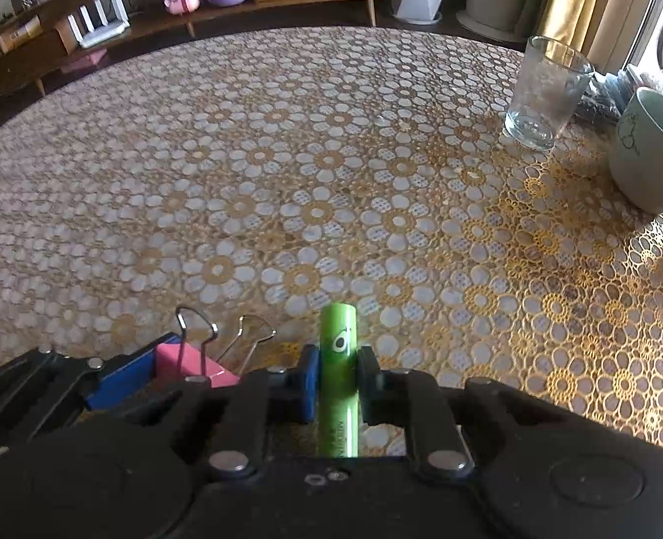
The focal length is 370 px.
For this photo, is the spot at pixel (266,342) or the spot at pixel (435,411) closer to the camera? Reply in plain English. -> Going with the spot at pixel (435,411).
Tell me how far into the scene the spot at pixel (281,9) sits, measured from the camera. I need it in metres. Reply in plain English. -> Looks like 1.270m.
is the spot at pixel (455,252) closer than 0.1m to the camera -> no
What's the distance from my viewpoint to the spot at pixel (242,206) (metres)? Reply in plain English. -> Somewhere near 0.228m.
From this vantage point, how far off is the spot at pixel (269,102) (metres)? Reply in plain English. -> Maybe 0.279m.
